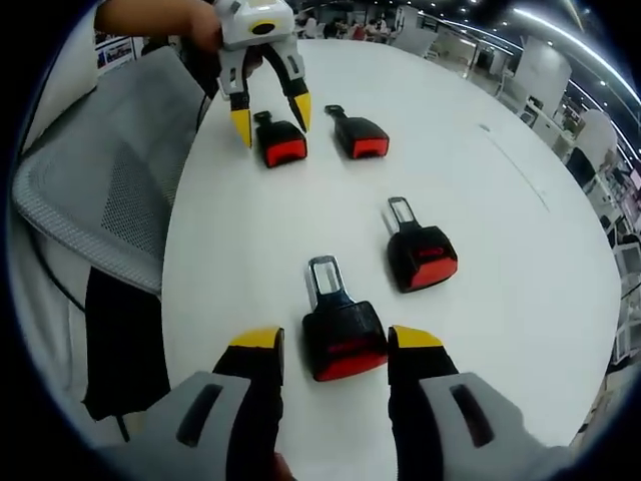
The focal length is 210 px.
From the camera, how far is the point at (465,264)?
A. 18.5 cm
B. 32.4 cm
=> A
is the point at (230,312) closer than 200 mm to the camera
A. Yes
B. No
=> A
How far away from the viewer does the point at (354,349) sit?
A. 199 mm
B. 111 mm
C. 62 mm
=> B
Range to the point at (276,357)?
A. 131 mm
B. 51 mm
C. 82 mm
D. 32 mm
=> C
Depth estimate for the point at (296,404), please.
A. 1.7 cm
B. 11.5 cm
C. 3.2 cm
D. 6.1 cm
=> B
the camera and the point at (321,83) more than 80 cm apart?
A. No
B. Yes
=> A
